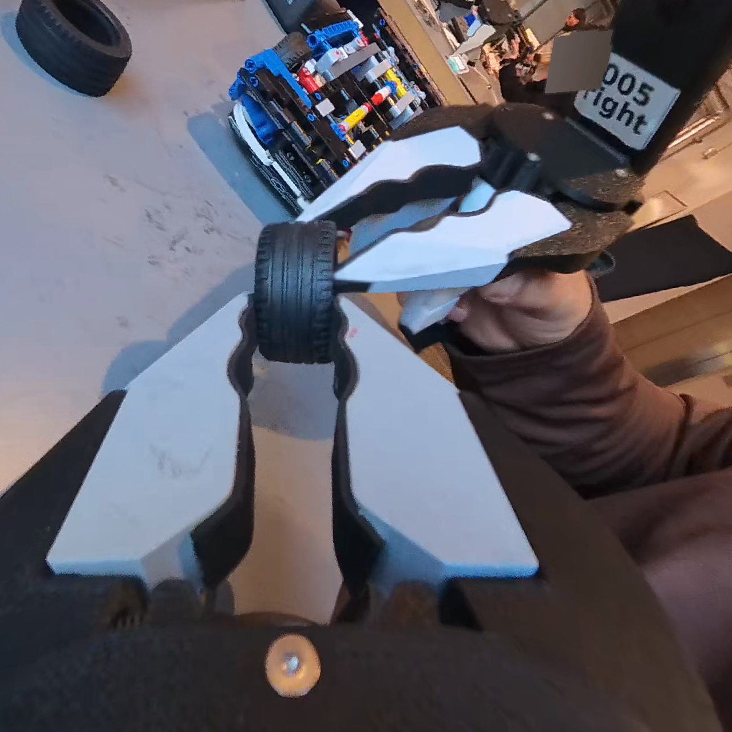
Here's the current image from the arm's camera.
| closest to lens, the spot at pixel (329,546) or the small black wheel at (295,291) | the small black wheel at (295,291) |
| which nearer the loose black tyre at (72,35) vs the spot at pixel (461,78) | the loose black tyre at (72,35) |
| camera-to-spot at pixel (436,488) distance | 7.8 cm |
| the spot at pixel (64,472) distance from viewpoint | 7.0 cm |
